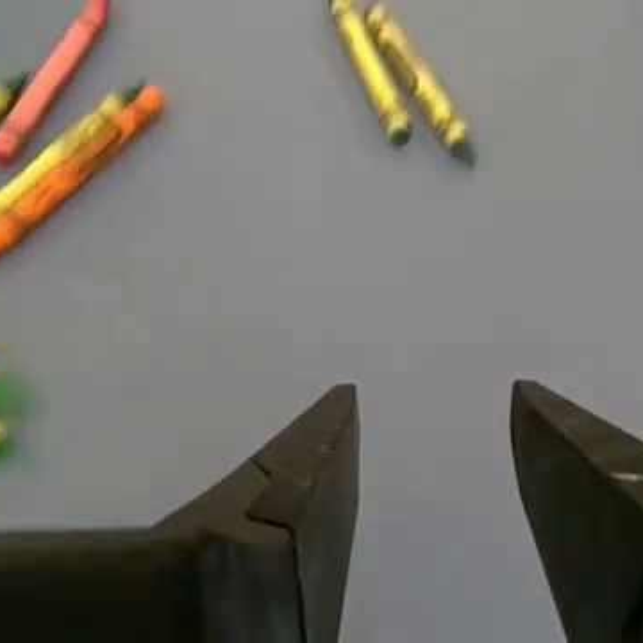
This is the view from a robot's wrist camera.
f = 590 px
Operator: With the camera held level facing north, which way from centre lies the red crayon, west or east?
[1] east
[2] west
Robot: [2] west
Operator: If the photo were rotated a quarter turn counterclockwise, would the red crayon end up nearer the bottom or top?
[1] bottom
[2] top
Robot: [1] bottom
